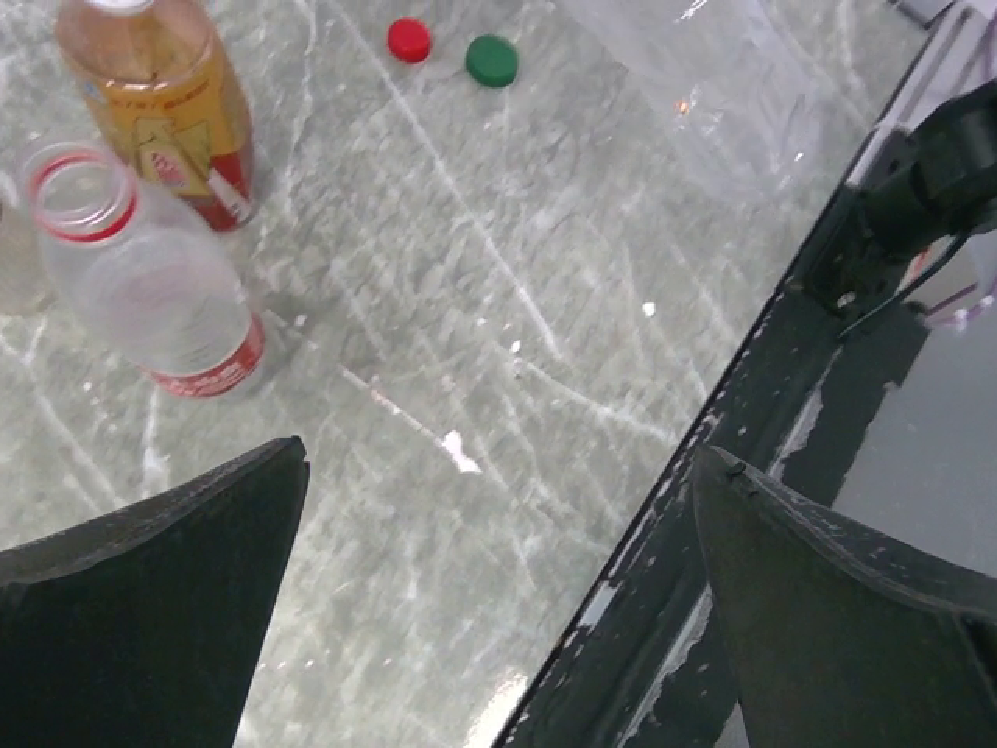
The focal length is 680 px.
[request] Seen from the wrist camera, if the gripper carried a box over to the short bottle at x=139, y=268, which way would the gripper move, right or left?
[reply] left
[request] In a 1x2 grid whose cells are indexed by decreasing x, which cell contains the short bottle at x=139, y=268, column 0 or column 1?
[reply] column 1
